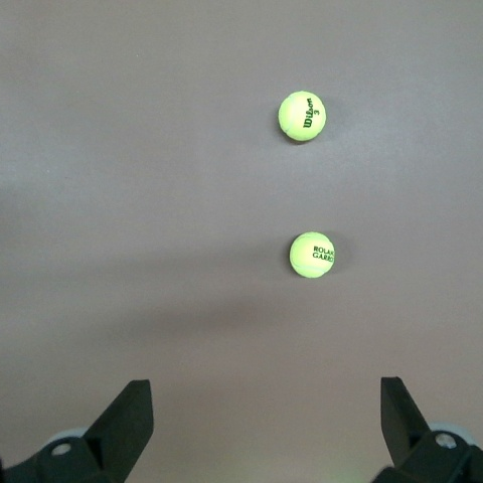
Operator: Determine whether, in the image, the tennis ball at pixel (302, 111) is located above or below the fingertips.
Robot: Above.
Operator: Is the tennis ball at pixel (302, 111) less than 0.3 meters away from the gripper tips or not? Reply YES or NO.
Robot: NO.
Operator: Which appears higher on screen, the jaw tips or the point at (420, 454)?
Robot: The jaw tips.
